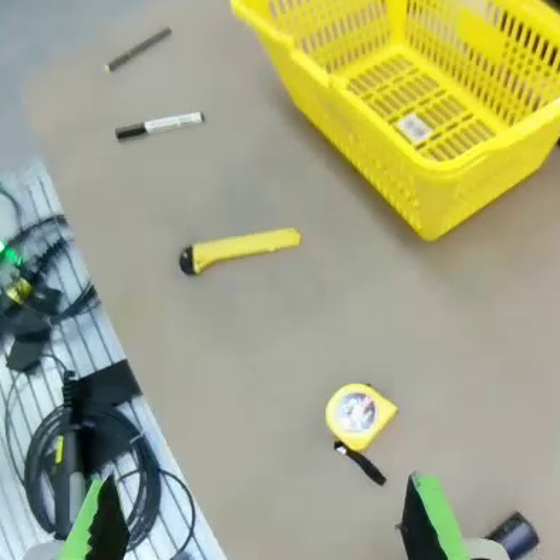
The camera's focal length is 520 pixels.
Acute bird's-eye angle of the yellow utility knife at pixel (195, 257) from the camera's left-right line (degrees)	13
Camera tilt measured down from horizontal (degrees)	63
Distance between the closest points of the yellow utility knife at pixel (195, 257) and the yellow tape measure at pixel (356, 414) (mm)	178
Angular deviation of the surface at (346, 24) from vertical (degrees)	6
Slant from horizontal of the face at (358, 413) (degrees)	2
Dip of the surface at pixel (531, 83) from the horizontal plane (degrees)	83
